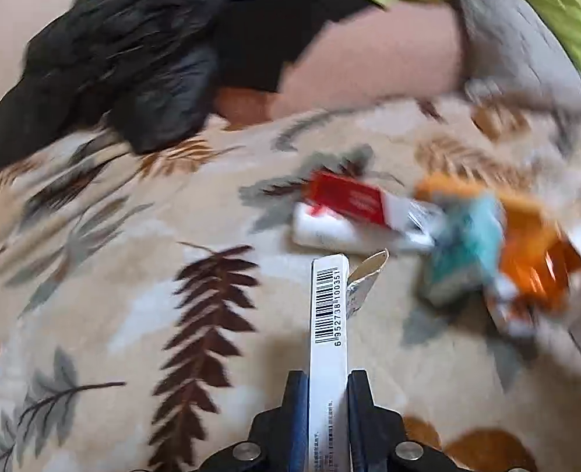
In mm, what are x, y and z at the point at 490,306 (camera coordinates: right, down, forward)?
(112, 37, 176)

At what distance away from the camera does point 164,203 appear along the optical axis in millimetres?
344

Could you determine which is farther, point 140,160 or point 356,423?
point 140,160

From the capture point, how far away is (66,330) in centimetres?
20.3

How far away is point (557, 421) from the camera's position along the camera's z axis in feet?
0.435

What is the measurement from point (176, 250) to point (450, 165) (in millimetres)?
288

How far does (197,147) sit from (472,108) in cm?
42.8

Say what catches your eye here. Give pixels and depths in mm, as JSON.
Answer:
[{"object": "white box", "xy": [327, 320], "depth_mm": 113}]

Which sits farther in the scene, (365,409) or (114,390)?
(114,390)

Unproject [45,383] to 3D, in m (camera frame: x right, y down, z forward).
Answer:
(-0.160, 0.085, 0.175)

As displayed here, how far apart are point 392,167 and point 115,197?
302 mm

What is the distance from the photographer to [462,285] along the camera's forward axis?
18.9 centimetres

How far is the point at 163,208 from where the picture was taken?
1.099ft

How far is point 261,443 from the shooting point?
0.079 metres

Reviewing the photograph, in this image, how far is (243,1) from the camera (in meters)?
0.512

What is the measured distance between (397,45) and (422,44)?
0.053 meters

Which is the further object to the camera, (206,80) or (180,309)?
(206,80)

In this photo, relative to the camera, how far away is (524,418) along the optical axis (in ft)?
0.462
